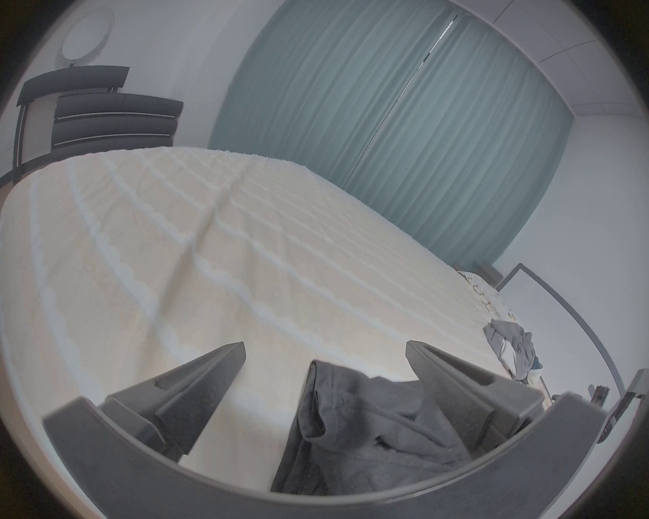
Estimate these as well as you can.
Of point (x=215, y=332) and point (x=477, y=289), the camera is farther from point (x=477, y=289).
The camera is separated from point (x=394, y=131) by 119.8cm.
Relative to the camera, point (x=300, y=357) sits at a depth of 14.7cm.
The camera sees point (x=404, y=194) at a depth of 139.4cm.
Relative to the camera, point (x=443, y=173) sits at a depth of 123.2cm.
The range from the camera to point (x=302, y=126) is 133.5cm.
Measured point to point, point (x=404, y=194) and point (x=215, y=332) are 162.3cm apart.
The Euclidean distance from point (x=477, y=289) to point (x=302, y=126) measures 195.2cm.
